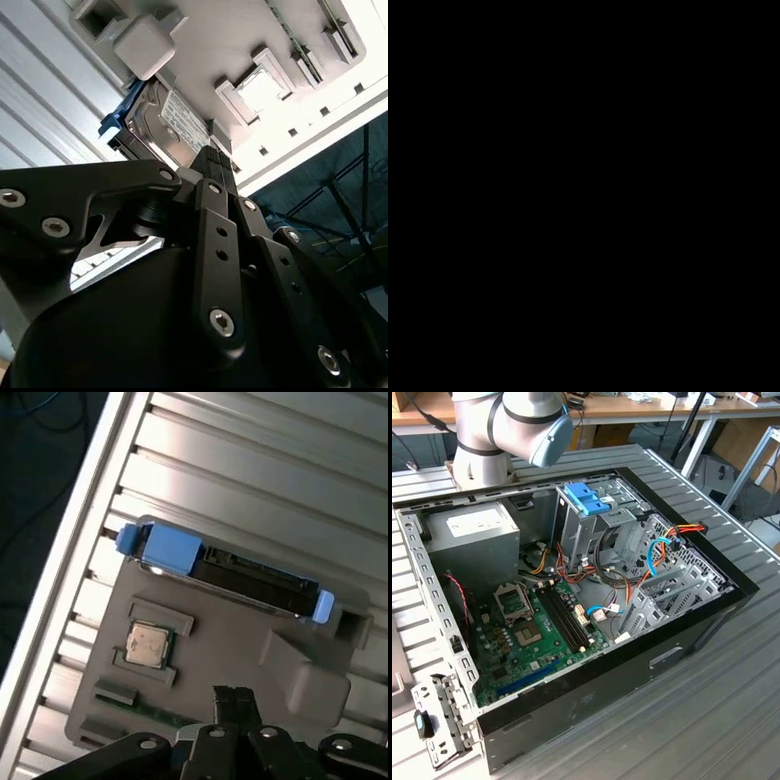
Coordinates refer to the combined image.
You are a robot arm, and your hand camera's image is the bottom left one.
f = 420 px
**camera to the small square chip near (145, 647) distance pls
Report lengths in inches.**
Around 13.8 inches.

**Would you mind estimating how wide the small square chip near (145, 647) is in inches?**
Around 1.4 inches.

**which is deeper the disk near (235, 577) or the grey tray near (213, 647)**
The grey tray.

